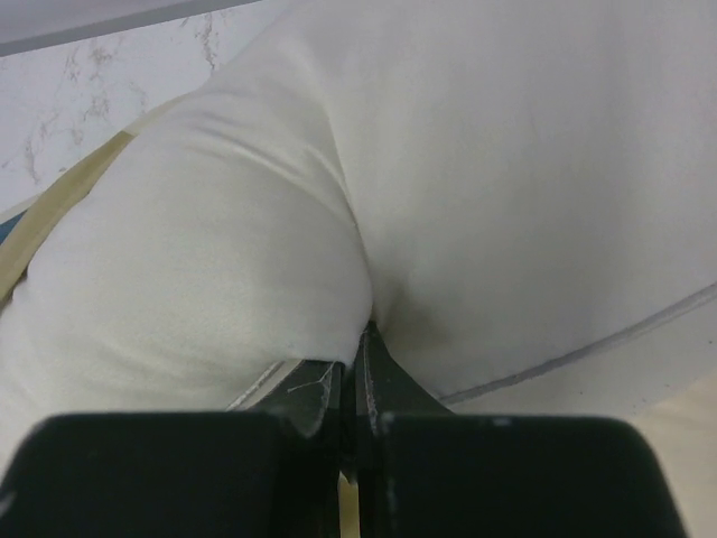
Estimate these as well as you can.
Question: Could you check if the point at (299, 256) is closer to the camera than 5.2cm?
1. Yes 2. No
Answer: 2

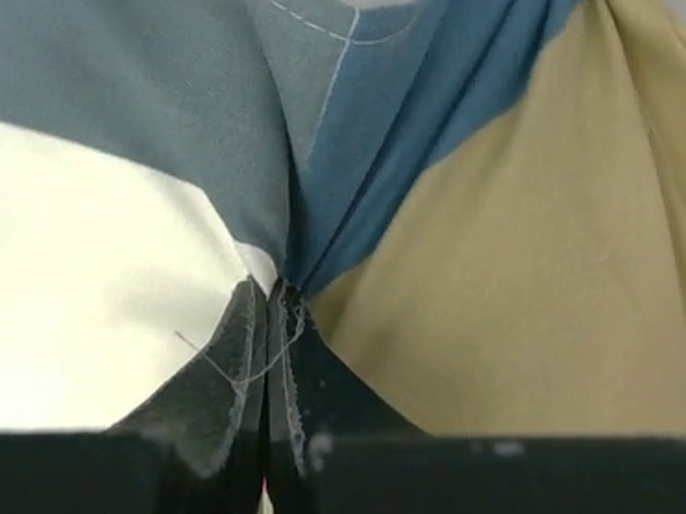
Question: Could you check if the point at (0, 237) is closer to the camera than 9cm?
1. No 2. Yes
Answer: 1

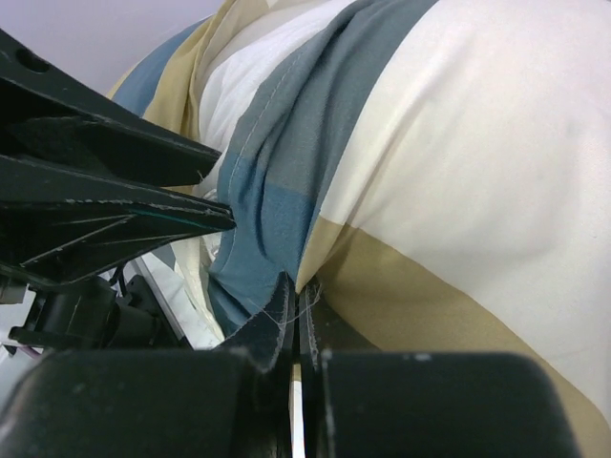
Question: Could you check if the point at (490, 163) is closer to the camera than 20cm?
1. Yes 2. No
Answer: 1

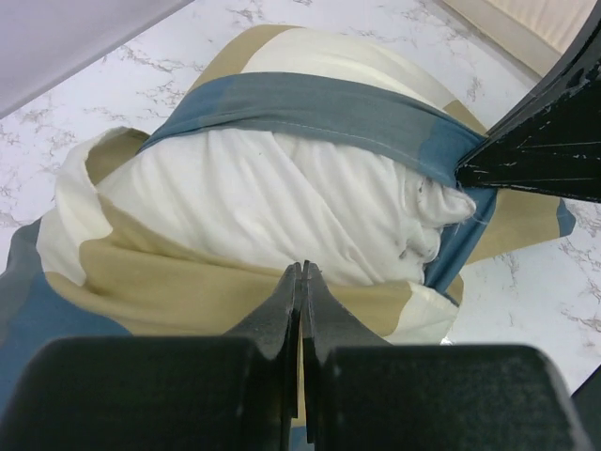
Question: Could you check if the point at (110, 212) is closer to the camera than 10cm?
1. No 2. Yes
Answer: 1

